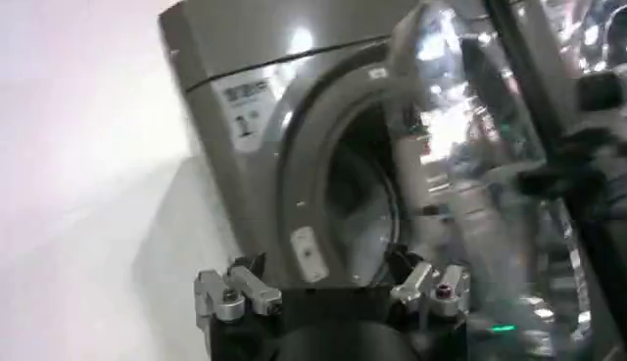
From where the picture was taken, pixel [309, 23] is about 538 mm away.
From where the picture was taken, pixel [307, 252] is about 494 mm away.
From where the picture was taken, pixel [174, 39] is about 509 mm away.
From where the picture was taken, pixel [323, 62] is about 533 mm away.
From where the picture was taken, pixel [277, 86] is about 510 mm away.
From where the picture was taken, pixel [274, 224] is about 491 mm away.
